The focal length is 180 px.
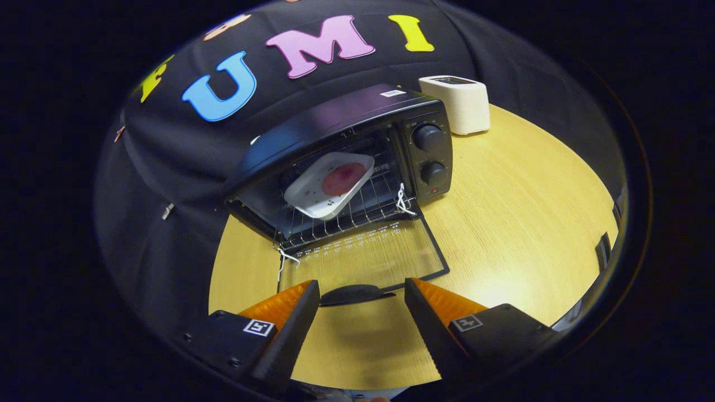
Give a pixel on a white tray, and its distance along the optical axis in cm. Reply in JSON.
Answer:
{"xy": [313, 195], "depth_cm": 29.8}

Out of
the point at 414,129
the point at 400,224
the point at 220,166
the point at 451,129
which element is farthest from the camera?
the point at 220,166

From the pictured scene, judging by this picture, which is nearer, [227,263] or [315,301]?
[315,301]

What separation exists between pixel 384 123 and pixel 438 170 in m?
0.10

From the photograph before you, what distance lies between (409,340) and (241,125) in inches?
34.90

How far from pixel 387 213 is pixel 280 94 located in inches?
26.12

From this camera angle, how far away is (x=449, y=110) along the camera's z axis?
1.139 feet

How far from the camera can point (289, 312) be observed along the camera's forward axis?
89mm

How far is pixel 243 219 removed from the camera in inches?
9.38

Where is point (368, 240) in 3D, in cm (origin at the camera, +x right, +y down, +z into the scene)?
(1.1, 6.2, 30.0)

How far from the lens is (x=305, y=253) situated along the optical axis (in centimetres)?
32.6

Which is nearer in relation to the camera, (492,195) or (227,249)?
(492,195)

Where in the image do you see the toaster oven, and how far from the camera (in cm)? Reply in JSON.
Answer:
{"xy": [328, 127], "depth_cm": 19.1}

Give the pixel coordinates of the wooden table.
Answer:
[519, 223]

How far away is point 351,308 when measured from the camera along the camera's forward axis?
23.0 cm

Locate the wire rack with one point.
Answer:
(363, 209)

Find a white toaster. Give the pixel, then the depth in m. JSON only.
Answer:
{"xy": [459, 103], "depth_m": 0.303}

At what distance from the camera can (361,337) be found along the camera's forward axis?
0.631ft

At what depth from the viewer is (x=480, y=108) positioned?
0.980ft

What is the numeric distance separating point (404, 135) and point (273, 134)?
0.764ft

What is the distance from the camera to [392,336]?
7.14 inches

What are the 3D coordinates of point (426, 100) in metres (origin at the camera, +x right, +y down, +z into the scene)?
(0.073, -0.141, 0.163)
